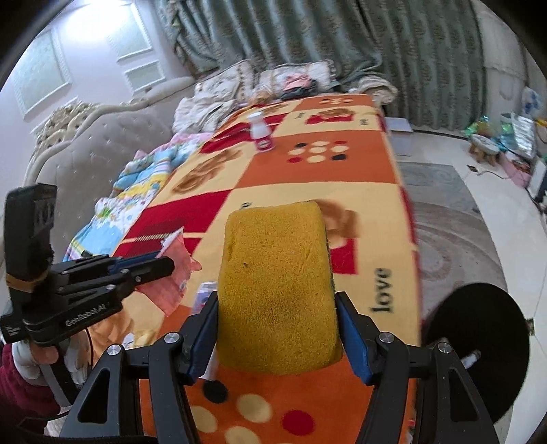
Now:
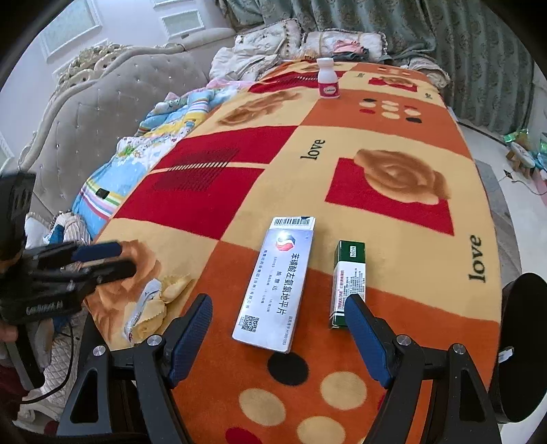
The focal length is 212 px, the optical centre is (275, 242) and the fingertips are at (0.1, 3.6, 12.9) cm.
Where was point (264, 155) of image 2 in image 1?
[203, 224]
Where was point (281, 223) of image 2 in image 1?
[209, 287]
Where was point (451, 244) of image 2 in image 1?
[355, 283]
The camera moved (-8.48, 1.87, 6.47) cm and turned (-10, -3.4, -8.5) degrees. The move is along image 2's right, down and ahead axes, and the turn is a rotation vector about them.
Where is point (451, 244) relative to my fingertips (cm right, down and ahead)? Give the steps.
In image 1: (355, 283)
Lens distortion: too large to triangulate
Depth by eye: about 16.3 cm
Right of the camera: about 18.4 cm
Down from the camera: about 0.2 cm
Offset = (right, down, depth) - fingertips = (18.4, 0.2, 16.3) - (0.1, 3.6, 12.9) = (18.3, -3.4, 3.4) cm
Between the fingers? no
